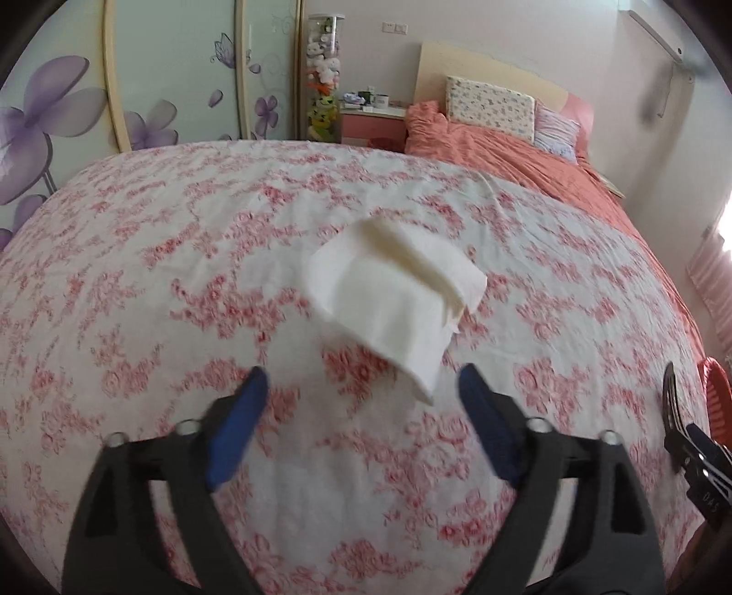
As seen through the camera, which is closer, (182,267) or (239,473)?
(239,473)

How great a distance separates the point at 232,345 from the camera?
142 millimetres

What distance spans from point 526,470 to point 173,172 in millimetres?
429

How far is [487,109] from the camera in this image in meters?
1.425

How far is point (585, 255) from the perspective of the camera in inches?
9.46

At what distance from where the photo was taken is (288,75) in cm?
147.2

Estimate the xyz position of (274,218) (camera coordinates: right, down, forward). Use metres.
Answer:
(-0.075, -0.067, 0.219)

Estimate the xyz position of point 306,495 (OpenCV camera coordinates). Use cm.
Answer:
(-2.5, 8.6, 9.8)

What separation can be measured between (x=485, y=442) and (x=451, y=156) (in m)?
1.206

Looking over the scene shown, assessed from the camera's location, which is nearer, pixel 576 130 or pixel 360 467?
pixel 360 467

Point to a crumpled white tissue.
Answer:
[394,298]

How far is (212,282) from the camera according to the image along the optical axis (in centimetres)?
16.9

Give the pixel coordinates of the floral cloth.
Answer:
(183,275)

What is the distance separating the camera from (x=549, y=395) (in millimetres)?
136

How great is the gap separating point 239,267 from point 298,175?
0.468 feet

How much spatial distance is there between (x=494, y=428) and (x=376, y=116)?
1877 millimetres

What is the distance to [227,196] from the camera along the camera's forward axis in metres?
0.239

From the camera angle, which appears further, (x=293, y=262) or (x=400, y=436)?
(x=293, y=262)

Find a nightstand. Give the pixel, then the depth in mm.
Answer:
(371, 119), 1537 mm

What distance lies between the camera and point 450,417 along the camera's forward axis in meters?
0.128
